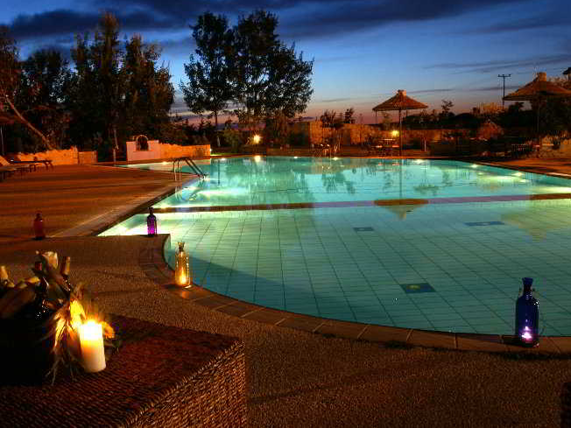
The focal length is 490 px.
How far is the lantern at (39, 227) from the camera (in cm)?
518.3
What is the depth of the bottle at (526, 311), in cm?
218.3
